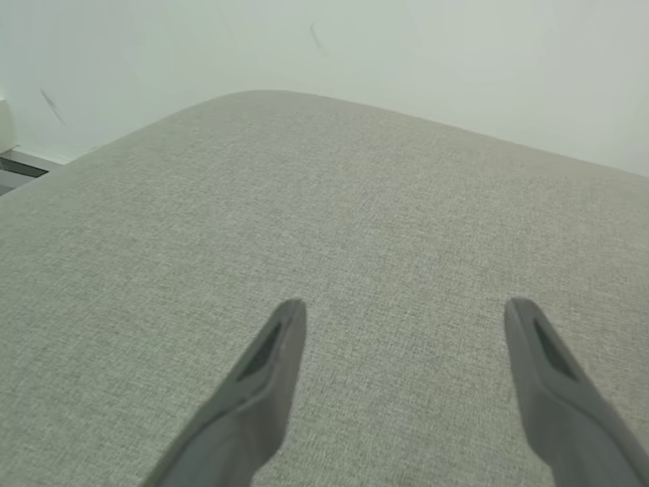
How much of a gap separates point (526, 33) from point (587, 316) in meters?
0.459

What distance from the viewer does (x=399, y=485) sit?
0.556ft

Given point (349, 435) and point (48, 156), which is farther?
point (48, 156)

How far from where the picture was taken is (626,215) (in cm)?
32.5

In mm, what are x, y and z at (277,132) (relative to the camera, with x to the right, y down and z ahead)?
(-36, -90, 421)

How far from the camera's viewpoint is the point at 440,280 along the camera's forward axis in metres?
0.253

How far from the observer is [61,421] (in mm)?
194

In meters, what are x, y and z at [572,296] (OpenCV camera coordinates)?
(0.133, 0.027, 0.244)

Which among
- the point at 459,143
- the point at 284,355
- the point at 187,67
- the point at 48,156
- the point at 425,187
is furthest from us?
the point at 48,156

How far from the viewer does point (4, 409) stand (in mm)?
199

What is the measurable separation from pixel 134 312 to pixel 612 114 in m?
0.584

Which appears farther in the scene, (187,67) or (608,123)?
(187,67)

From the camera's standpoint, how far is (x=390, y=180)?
1.132 feet

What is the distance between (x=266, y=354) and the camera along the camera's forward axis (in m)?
0.092

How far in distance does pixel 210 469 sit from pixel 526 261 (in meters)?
0.241

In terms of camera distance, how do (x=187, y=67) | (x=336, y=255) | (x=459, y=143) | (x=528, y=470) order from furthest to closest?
(x=187, y=67) → (x=459, y=143) → (x=336, y=255) → (x=528, y=470)

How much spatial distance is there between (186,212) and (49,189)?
10.4 centimetres

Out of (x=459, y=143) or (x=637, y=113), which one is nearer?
(x=459, y=143)

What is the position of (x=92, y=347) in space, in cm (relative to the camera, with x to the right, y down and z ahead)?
(-10.0, 4.6, 22.2)

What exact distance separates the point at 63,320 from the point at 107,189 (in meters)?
0.125

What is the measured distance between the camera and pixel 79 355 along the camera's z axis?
0.719 feet

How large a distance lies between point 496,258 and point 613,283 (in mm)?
68

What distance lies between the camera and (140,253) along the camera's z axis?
0.275m
